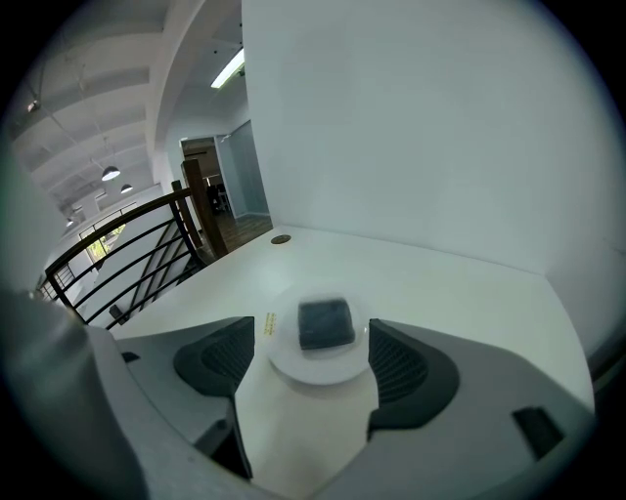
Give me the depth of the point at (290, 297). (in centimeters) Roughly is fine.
27 centimeters.

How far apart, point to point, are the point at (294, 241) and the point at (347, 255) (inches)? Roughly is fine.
Close to 7 inches.

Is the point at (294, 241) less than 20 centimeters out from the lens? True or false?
False.

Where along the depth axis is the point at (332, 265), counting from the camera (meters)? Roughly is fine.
Somewhere near 0.35 meters.

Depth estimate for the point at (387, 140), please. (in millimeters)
284 millimeters.

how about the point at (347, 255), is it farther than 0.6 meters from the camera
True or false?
False.

